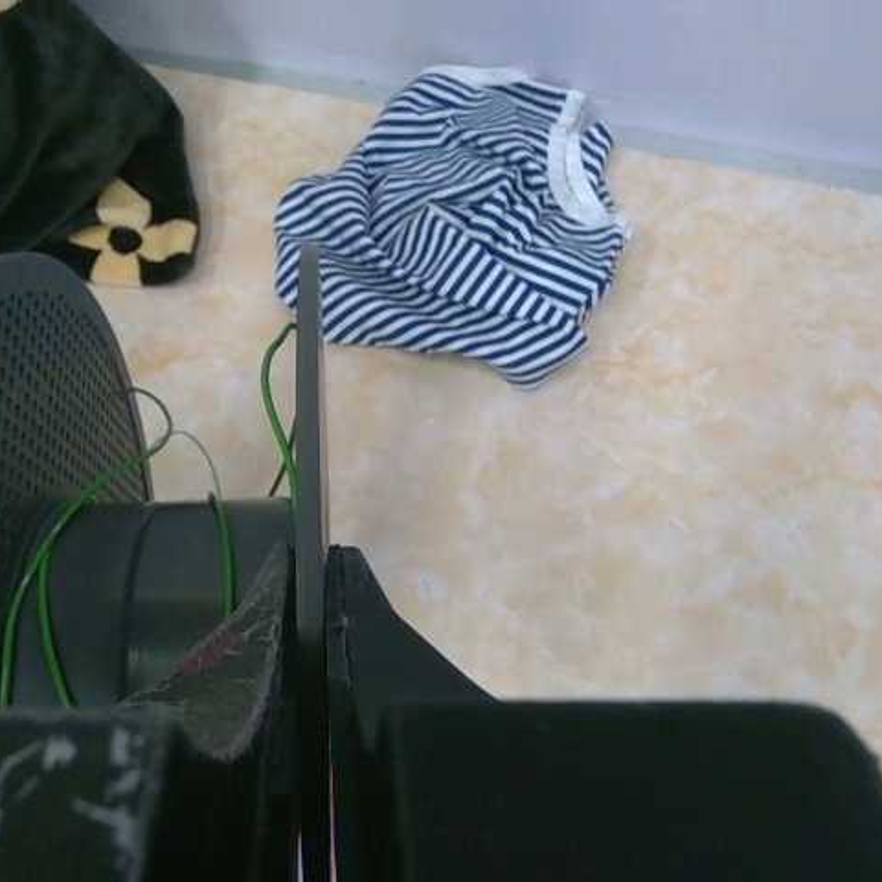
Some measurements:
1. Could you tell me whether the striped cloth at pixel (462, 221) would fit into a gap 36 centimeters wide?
Yes
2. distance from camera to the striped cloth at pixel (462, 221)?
20.8 inches
